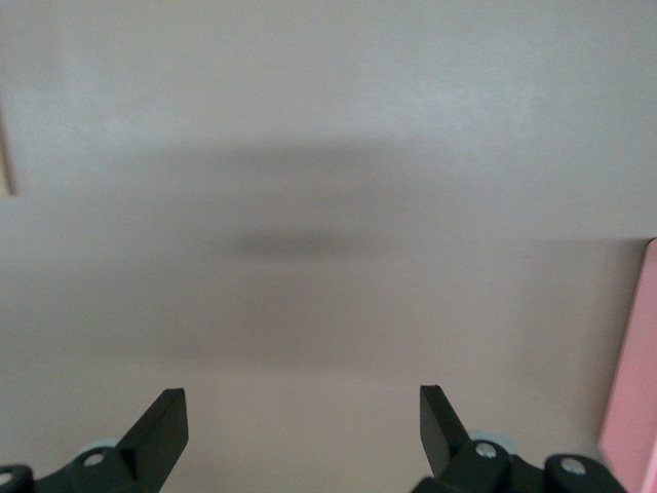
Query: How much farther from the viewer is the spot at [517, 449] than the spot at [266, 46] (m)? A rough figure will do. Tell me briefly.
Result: 0.11 m behind.
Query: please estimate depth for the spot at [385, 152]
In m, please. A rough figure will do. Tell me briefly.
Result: Roughly 0.47 m from the viewpoint.
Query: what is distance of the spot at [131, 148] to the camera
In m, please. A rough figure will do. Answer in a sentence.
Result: I'd say 0.50 m.
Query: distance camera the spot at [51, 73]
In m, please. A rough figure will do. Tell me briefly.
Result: 0.49 m.
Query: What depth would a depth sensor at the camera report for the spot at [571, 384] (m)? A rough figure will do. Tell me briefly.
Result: Approximately 0.52 m.
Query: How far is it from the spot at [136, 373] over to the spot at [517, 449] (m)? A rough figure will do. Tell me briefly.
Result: About 0.57 m, straight-line.
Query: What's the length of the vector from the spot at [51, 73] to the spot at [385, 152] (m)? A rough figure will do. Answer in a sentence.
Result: I get 0.42 m.
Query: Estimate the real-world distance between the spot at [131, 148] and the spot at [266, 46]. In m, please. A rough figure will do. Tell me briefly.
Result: Just about 0.21 m.
